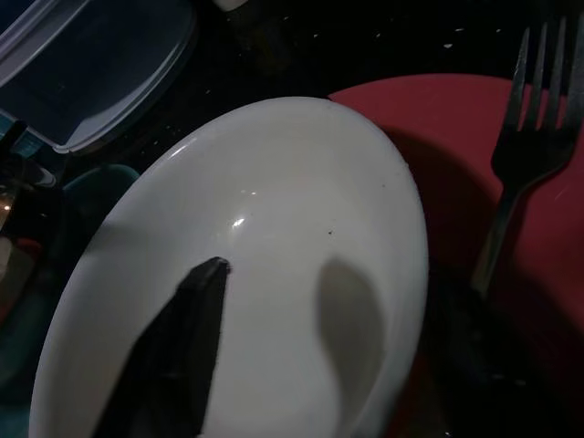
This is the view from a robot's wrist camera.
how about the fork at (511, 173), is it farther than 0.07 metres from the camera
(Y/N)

Y.

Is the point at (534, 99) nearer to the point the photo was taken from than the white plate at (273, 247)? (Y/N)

Y.

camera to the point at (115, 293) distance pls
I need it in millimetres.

169 millimetres or so.

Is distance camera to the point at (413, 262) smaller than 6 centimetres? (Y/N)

N.

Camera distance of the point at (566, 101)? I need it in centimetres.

It's roughly 12.5 centimetres from the lens.

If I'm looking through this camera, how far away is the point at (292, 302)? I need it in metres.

Looks like 0.152 metres.

